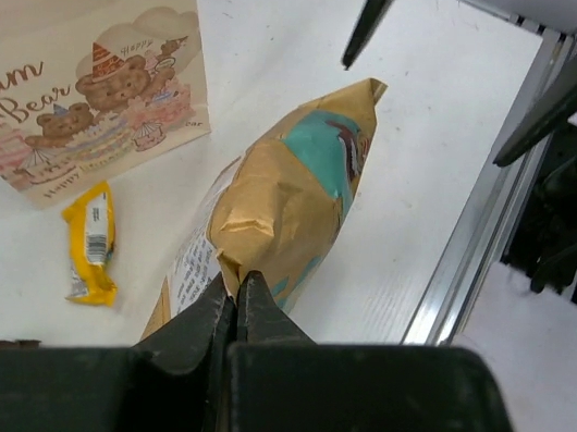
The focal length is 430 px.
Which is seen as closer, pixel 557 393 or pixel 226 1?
pixel 557 393

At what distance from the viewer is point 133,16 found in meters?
0.285

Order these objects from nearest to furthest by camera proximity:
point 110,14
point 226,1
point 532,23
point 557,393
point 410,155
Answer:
point 110,14, point 557,393, point 410,155, point 226,1, point 532,23

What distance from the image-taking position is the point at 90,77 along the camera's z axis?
0.317 meters

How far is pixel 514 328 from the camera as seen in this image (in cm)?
43.7

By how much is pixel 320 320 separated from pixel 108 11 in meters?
0.318

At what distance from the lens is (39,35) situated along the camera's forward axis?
10.47 inches

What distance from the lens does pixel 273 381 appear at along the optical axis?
0.104 feet

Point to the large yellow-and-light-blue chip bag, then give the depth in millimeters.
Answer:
(293, 184), 174 millimeters

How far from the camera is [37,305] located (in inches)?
15.86

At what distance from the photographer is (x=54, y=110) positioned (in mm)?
329

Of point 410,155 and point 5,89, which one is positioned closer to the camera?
point 5,89

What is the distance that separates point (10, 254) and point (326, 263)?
328 mm

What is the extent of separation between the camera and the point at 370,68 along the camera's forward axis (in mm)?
546

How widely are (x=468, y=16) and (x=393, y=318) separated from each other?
1.382 ft

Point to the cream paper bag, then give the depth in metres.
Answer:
(59,64), 0.293 metres

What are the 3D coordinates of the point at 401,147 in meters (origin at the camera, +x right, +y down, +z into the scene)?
(0.129, -0.079, 0.507)

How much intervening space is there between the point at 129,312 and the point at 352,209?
0.256 meters

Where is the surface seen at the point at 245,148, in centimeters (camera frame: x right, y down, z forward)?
(-4.9, -7.7, 48.8)
